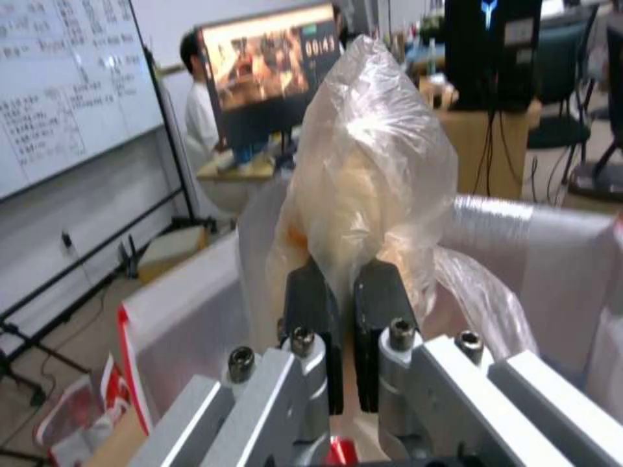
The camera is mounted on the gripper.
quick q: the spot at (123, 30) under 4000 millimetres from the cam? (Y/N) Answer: Y
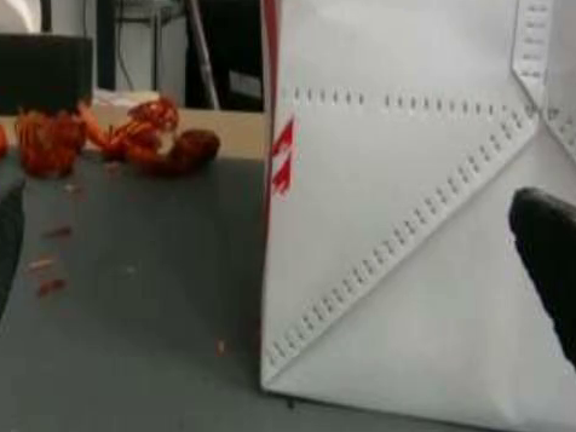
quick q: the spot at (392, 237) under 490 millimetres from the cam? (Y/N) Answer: Y
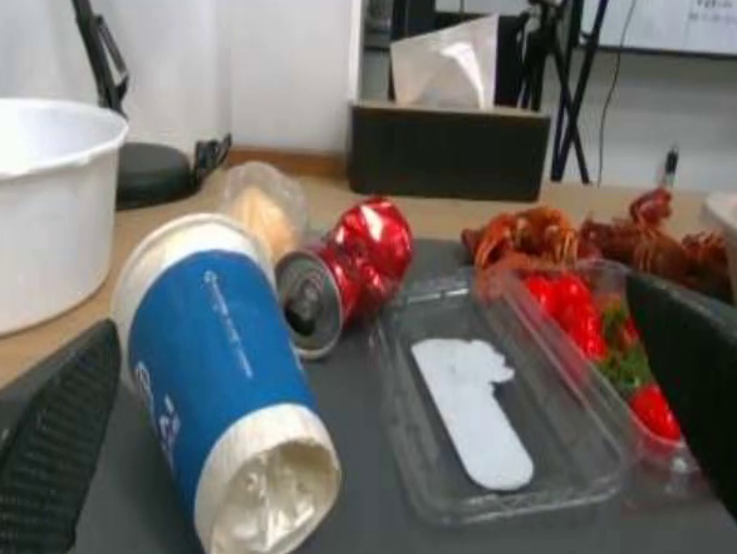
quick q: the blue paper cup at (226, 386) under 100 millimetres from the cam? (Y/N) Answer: N
